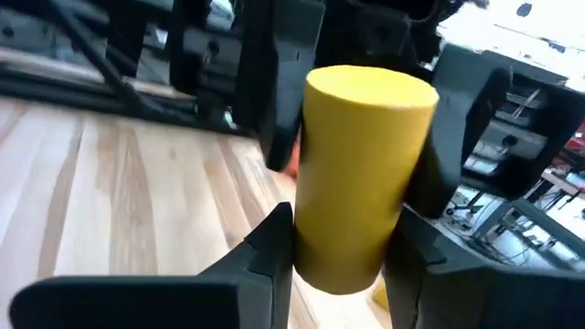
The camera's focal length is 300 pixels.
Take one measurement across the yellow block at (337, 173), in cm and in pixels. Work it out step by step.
Actual span ≈ 2.9 cm
Edges: (300, 161), (402, 195)
Apparent span = √((402 - 300)² + (195 - 161)²) = 108 px
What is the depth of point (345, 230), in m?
0.081
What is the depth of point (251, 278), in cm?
5.9
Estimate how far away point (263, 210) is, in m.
0.498
